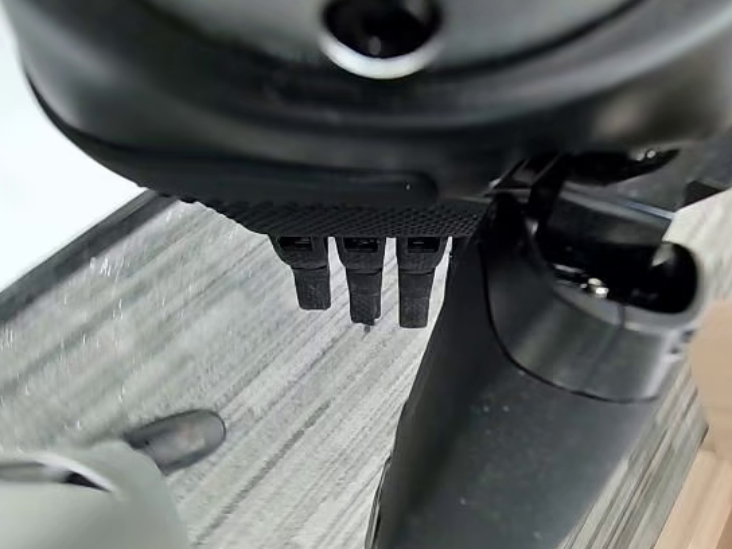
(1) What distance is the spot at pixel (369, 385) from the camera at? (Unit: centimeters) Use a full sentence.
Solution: The range from the camera to the spot at pixel (369, 385) is 60.8 cm.
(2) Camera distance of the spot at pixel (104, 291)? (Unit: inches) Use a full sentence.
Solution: The estimated depth of the spot at pixel (104, 291) from the camera is 19.9 in.
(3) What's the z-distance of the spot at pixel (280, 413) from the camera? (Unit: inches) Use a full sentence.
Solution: The distance from the camera to the spot at pixel (280, 413) is 21.9 in.
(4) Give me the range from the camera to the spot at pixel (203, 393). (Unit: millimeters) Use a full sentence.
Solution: The spot at pixel (203, 393) lies at roughly 528 mm from the camera.
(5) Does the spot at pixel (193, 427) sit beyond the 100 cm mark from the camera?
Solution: no
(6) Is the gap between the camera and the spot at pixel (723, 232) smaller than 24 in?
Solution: no
